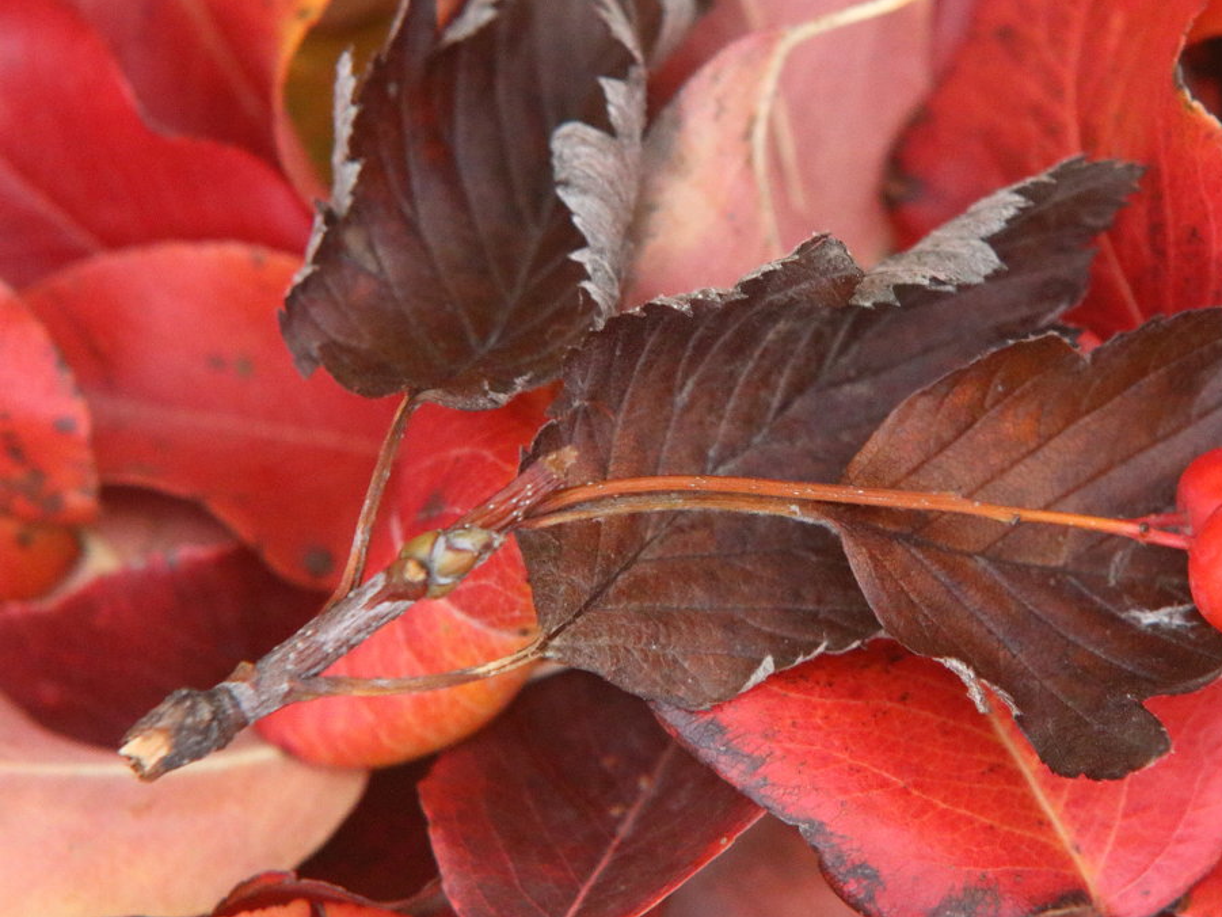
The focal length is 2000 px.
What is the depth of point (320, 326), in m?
0.142
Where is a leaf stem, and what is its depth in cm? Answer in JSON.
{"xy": [804, 494], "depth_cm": 13.0}
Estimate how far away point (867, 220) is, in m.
0.167
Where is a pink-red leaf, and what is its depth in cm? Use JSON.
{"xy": [1112, 109], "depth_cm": 15.3}
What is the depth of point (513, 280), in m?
0.148
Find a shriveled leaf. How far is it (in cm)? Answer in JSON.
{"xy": [1129, 467], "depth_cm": 13.7}
